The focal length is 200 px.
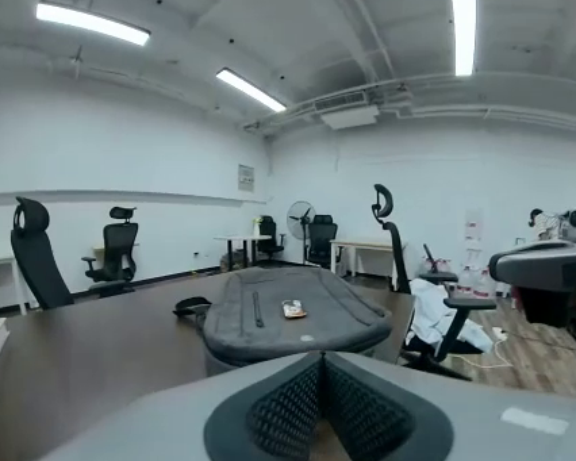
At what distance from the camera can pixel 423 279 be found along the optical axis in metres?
1.19

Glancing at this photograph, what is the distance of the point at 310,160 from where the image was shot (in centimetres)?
416.6

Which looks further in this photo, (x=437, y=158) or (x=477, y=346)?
(x=437, y=158)

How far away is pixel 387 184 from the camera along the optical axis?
10.555ft

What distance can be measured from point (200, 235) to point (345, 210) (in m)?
2.72

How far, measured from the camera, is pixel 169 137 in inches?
121.62

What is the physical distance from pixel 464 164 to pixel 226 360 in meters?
3.76

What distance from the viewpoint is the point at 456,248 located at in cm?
248.9

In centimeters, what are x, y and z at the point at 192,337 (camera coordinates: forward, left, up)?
(36.9, 20.0, -21.0)

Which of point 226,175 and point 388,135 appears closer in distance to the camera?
point 388,135

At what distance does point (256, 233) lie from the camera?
3.48 m

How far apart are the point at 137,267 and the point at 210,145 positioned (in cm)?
243.2

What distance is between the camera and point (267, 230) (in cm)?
452.8

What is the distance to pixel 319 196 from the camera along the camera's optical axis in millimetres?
4017

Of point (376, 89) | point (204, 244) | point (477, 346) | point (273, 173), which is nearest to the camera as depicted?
point (477, 346)

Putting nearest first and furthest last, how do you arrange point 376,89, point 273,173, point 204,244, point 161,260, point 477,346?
point 477,346 < point 376,89 < point 161,260 < point 204,244 < point 273,173

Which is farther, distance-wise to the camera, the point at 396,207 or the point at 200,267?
the point at 200,267

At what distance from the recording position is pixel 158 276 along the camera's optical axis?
3.15m

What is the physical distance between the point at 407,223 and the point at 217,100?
386.8cm

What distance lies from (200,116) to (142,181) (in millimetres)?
1543

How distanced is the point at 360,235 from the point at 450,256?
61.89 inches

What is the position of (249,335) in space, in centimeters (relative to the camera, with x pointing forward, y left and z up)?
(30.4, 6.6, -16.9)

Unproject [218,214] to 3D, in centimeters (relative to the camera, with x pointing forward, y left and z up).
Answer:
(398.0, 136.0, 32.9)
